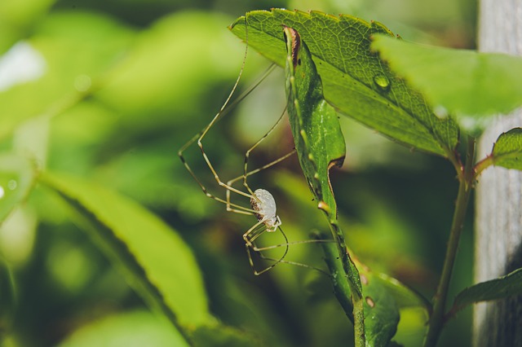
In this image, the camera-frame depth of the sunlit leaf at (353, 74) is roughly 203mm.
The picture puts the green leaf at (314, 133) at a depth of 188mm.
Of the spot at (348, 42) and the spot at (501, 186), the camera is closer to the spot at (348, 42).
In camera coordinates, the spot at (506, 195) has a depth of 228mm.
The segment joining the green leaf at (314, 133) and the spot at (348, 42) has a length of 23mm.
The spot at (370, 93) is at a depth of 205mm.
